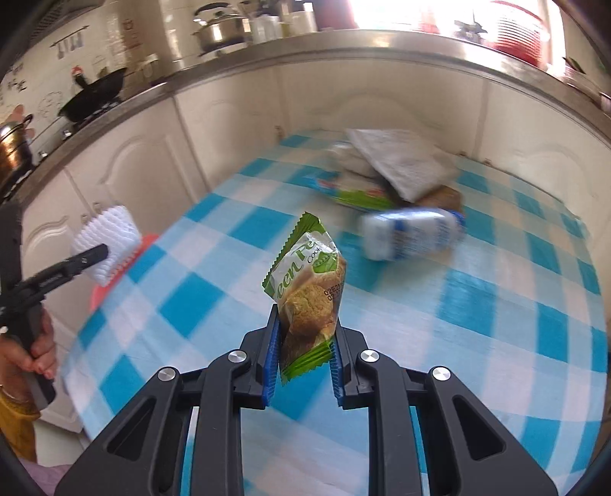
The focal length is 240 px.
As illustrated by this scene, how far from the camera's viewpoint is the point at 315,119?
43.9 cm

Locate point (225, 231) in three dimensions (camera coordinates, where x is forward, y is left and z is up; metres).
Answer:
(0.257, 0.093, 0.025)

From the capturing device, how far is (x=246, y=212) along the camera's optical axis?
276mm

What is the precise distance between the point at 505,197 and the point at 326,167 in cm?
28.3

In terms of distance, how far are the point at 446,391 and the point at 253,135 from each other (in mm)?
629

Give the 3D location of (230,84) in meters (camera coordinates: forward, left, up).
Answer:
(0.447, 0.190, 0.416)

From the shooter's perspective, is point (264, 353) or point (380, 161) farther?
point (380, 161)

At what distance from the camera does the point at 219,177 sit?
0.752 meters

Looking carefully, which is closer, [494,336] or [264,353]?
[264,353]

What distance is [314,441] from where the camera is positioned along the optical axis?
11.2 cm

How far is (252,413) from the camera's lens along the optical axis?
127 millimetres

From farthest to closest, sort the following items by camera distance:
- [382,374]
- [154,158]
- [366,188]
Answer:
[154,158] → [366,188] → [382,374]

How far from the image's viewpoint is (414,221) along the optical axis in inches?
6.88

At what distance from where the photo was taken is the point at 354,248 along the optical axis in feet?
0.712

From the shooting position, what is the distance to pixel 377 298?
178mm

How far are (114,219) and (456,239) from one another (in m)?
0.366

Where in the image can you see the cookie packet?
(307, 294)

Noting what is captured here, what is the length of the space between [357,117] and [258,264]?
14.00 inches
